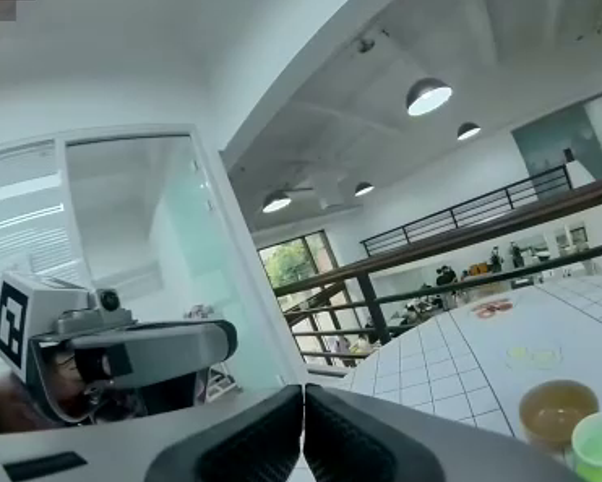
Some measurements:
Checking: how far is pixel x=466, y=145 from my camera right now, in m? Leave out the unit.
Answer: 5.20
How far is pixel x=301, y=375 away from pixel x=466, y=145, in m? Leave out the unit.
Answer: 6.40
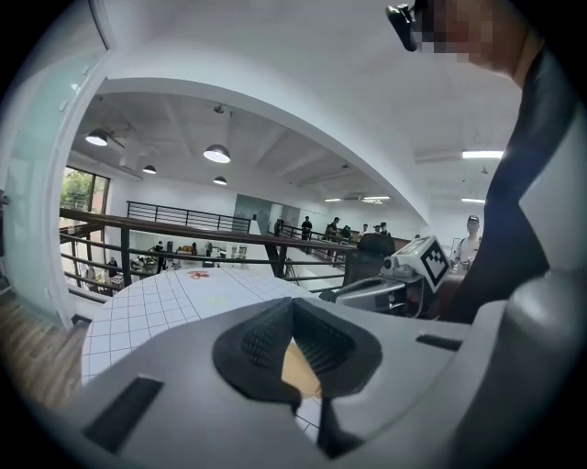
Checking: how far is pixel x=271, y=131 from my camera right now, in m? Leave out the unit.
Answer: 3.36
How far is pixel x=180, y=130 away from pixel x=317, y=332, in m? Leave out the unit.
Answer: 5.46
